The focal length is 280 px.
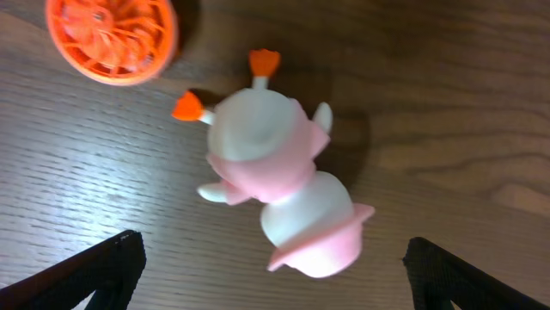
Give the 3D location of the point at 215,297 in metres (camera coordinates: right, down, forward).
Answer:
(-0.040, 0.101, 0.195)

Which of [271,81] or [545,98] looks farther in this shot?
[545,98]

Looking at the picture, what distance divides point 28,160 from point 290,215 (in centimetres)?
14.6

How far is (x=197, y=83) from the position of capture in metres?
0.15

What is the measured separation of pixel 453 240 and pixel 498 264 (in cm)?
5.5

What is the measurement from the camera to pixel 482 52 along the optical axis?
0.17 meters

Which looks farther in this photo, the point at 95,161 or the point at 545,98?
the point at 545,98

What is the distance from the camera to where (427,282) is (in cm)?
8.3

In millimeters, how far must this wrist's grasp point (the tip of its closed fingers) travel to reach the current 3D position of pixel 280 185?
41

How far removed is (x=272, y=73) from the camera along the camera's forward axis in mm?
156

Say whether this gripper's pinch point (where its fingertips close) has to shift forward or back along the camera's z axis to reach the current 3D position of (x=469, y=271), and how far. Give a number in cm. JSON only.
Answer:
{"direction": "back", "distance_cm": 2.6}

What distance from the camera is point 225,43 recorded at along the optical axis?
0.492ft

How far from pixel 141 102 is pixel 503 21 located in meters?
0.22

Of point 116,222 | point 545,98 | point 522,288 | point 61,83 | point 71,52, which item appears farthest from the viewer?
point 522,288

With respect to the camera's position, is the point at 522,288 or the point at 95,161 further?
the point at 522,288

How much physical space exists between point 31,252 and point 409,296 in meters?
0.27

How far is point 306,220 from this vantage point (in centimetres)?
13.6

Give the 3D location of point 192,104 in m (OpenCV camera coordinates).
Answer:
(-0.042, -0.026, 0.147)

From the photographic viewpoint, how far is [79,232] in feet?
0.55

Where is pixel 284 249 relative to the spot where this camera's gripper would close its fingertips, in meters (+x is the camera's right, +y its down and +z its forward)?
(0.006, 0.012, 0.043)

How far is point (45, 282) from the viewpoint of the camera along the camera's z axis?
2.53 inches

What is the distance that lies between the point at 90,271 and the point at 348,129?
0.15m

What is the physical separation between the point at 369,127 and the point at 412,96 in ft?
0.11

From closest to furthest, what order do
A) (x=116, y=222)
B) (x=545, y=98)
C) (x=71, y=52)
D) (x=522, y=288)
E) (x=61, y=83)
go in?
(x=71, y=52) < (x=61, y=83) < (x=116, y=222) < (x=545, y=98) < (x=522, y=288)

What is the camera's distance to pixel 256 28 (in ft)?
0.49

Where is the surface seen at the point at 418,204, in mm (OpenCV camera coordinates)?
(105, 36, 199)

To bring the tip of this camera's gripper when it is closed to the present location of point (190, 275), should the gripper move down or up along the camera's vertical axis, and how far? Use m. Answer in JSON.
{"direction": "down", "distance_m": 0.047}
